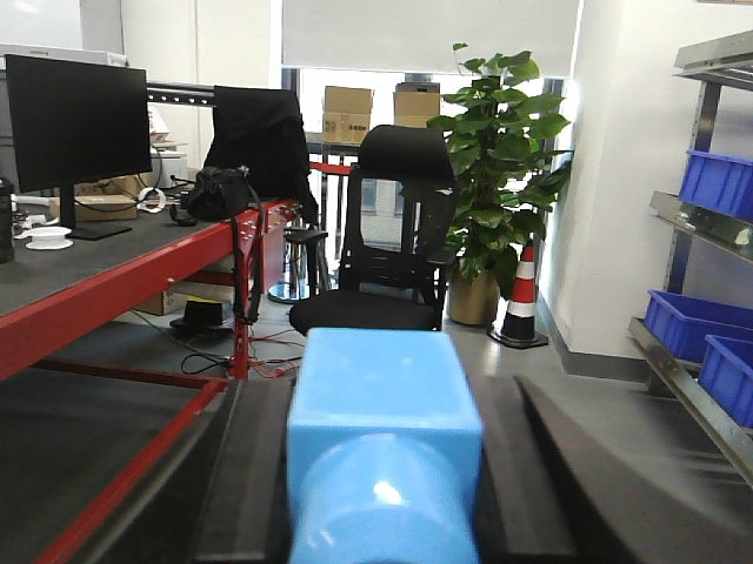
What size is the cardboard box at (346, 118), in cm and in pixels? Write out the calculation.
Actual span ≈ 27.2 cm
Edge pixels: (345, 143), (349, 89)
Apparent span = √((349 - 345)² + (143 - 89)²) = 54 px
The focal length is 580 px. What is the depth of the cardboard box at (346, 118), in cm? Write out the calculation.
Distance = focal length · actual span / apparent span = 580 · 27.2 / 54 = 292.1 cm
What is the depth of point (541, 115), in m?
2.91
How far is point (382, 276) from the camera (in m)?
2.38
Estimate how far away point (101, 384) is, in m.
2.32
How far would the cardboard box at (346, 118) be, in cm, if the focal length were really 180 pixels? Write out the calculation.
Distance = focal length · actual span / apparent span = 180 · 27.2 / 54 = 90.7 cm
